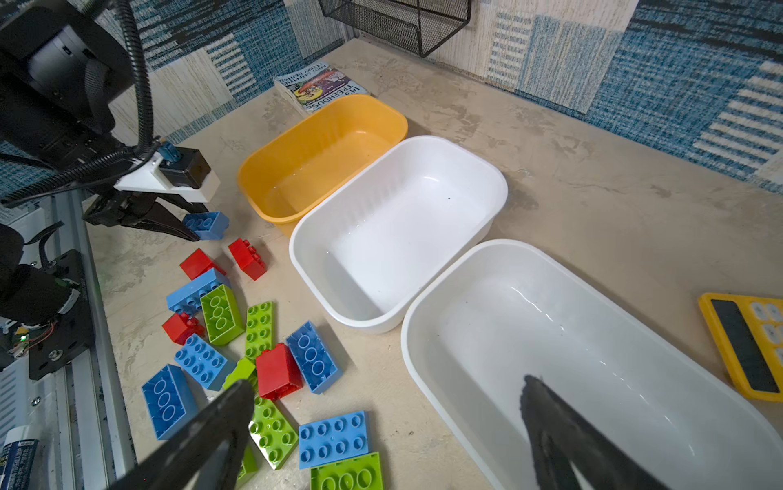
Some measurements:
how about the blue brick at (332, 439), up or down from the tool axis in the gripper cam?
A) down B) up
A) down

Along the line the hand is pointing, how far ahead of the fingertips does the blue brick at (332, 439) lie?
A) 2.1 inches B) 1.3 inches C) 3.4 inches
C) 3.4 inches

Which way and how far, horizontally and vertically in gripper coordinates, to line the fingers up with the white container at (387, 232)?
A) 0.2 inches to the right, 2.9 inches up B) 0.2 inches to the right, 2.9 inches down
B) 0.2 inches to the right, 2.9 inches down

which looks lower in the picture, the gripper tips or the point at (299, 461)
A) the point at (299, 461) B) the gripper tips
A) the point at (299, 461)

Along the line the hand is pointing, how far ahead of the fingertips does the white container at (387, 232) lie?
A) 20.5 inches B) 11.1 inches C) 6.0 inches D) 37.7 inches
B) 11.1 inches

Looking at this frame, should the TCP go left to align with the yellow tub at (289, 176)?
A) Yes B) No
A) Yes

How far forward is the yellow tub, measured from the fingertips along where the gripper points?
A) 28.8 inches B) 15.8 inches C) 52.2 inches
B) 15.8 inches

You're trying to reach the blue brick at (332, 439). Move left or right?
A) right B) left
B) left

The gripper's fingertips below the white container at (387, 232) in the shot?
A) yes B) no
A) yes

